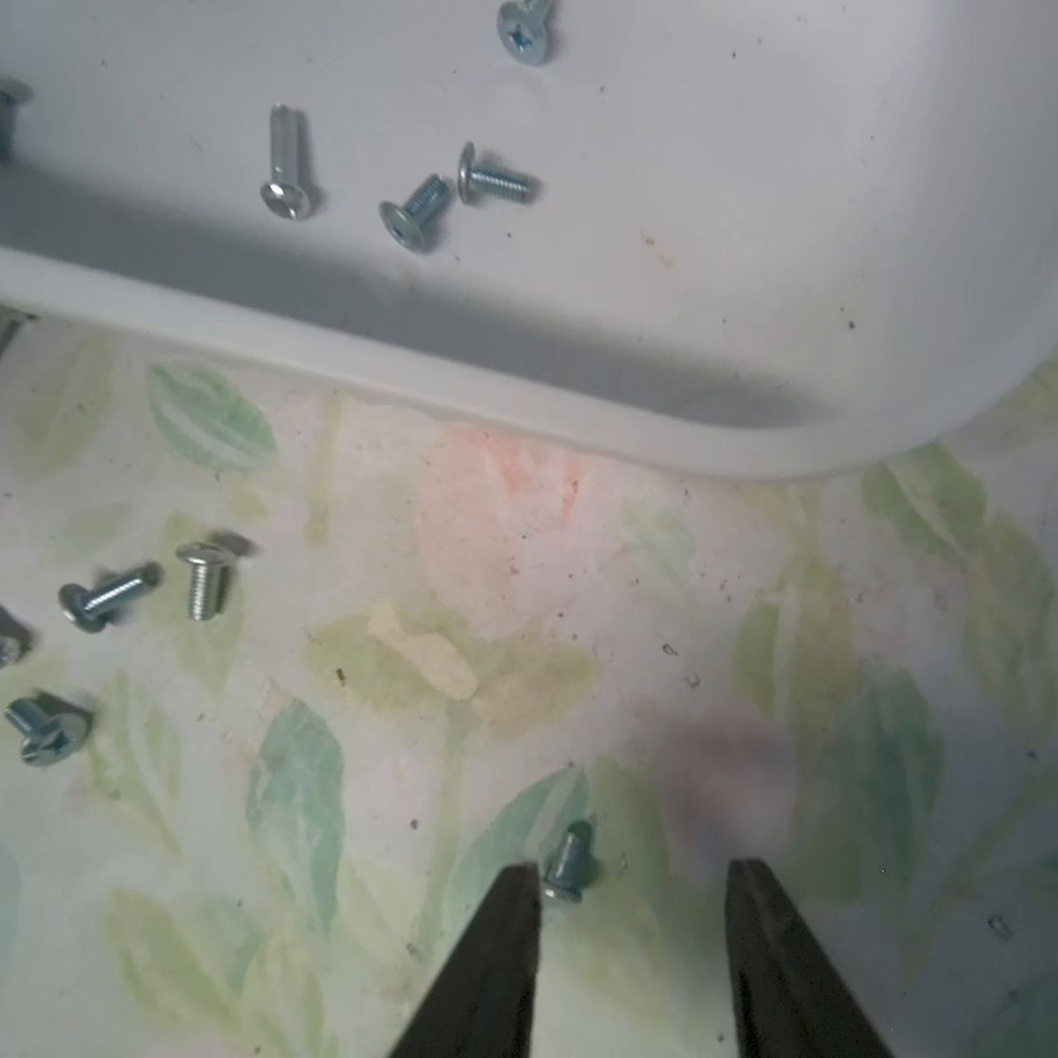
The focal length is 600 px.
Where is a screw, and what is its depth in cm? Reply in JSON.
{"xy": [406, 218], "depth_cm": 14.0}
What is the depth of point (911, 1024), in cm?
13.3
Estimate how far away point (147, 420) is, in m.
0.144
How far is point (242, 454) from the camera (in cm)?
14.4
